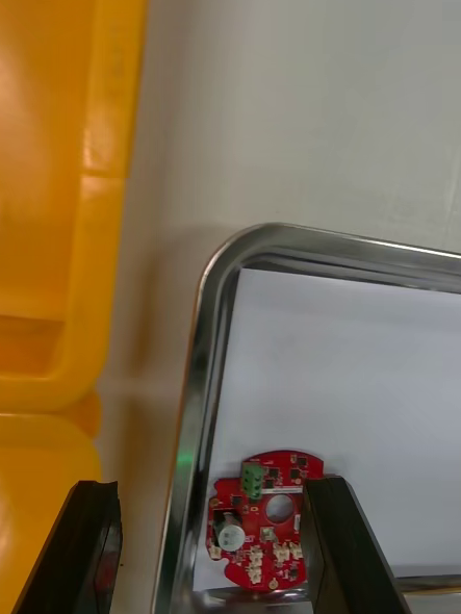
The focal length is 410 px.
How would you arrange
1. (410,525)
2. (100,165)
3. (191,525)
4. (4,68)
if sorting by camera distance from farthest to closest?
(410,525) → (191,525) → (4,68) → (100,165)

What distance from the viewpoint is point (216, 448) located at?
248mm

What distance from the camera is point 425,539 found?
0.986 ft

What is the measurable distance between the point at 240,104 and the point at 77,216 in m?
0.117

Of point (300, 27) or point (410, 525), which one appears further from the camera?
point (410, 525)

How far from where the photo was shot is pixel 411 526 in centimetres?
29.5

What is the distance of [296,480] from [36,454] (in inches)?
6.20

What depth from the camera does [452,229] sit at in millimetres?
254

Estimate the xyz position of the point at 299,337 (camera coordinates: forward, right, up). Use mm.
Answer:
(245, 41, -18)

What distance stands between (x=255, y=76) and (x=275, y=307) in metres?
0.125

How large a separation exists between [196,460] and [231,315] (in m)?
0.081

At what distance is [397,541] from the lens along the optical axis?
0.969 feet

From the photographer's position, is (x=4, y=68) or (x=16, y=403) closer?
(x=16, y=403)

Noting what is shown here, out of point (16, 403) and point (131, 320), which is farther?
point (131, 320)

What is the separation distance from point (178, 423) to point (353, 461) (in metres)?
0.130

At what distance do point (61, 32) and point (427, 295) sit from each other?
0.812ft

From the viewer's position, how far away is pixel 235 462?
253 millimetres

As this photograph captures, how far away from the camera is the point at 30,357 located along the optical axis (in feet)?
0.558

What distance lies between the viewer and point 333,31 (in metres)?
0.217

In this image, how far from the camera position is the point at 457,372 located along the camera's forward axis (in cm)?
27.5

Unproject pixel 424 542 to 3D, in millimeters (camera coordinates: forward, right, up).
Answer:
(301, 140, -171)

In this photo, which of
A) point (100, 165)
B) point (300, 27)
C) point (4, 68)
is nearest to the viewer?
point (100, 165)

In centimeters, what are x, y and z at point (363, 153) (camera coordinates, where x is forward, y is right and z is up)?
(23.3, 7.6, 8.7)
